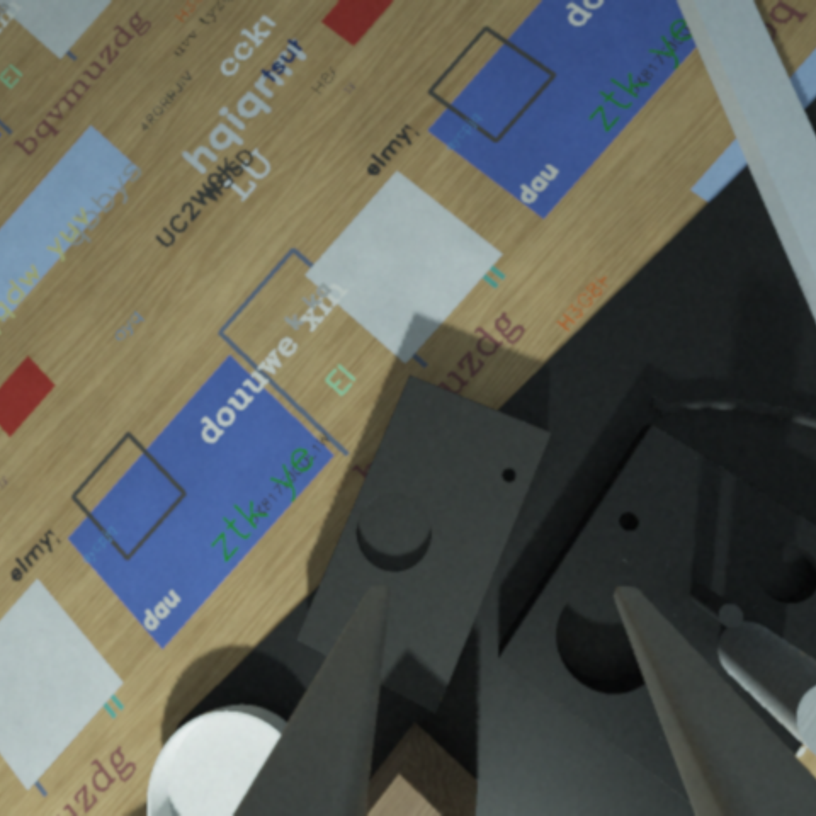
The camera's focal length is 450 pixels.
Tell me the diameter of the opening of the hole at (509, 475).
0.7 cm
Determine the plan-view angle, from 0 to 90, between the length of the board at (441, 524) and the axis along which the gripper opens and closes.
67 degrees
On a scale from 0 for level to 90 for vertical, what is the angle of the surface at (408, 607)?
0 degrees
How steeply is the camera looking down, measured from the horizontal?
77 degrees
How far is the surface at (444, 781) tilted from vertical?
0 degrees
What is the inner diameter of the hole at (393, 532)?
3.9 cm
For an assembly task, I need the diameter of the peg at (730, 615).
0.9 cm
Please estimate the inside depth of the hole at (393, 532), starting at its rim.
0.4 cm
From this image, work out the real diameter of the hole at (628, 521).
0.9 cm
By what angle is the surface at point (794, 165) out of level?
0 degrees
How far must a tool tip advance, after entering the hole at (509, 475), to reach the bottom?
0.7 cm
